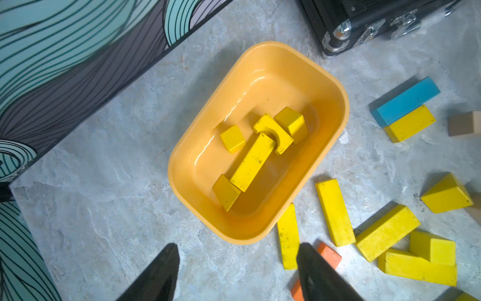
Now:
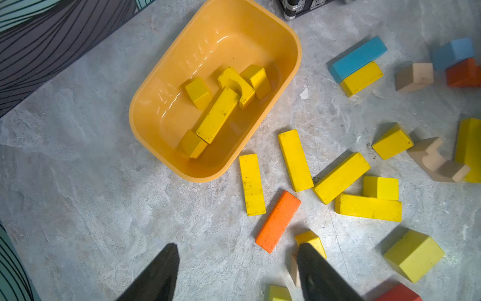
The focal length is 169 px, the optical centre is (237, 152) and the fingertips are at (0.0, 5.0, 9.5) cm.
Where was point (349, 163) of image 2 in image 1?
[395, 219]
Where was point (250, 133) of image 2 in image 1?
[293, 194]
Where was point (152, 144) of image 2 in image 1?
[186, 197]
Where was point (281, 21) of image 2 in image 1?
[325, 70]
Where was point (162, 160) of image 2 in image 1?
[196, 214]
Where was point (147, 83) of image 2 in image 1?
[188, 134]
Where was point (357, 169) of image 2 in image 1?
[405, 225]
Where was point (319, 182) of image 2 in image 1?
[361, 237]
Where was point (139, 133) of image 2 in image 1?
[175, 186]
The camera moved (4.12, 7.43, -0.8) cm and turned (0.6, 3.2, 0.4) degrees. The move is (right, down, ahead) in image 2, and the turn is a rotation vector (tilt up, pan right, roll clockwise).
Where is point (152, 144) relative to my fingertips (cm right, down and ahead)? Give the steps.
In image 1: (186, 197)
Lens distortion: small
Corrected for the turn = (186, 197) rotated by (-0.6, -3.2, -0.4) degrees = (176, 200)
Disparity in y = 200 - 144 = 56 px
Pixels from centre = 200 - 152 = 48 px
Depth = (focal length * move down - pixels from centre * move ahead) / disparity = (169 * 7.43 - 48 * (-0.8)) / 56 = (1255.67 - (-38.4)) / 56 = 1294.07 / 56 = 23.1 cm
Right of the camera = (x - centre x) * depth / focal length = (152 - 237) * 23.1 / 169 = -11.6 cm
Down from the camera = (y - centre y) * depth / focal length = (144 - 152) * 23.1 / 169 = -1.1 cm
From the fingertips = (right, down, depth) - fingertips = (-11.6, -1.1, 23.1) - (0.0, 5.0, 9.5) = (-11.6, -6.1, 13.6) cm
Between the fingers? no
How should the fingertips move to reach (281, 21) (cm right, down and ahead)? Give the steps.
In image 1: (325, 70)
Lens distortion: small
Corrected for the turn = (325, 70) rotated by (-0.6, -3.2, -0.4) degrees = (312, 74)
Disparity in y = 74 - 21 = 53 px
Pixels from centre = 74 - 152 = -78 px
Depth = (focal length * move down - pixels from centre * move ahead) / disparity = (169 * 7.43 - (-78) * (-0.8)) / 53 = (1255.67 - 62.4) / 53 = 1193.27 / 53 = 22.5 cm
Right of the camera ≈ 5.9 cm
Down from the camera ≈ -16.3 cm
From the fingertips = (right, down, depth) - fingertips = (5.9, -16.3, 22.5) - (0.0, 5.0, 9.5) = (5.9, -21.3, 13.0) cm
Between the fingers? no
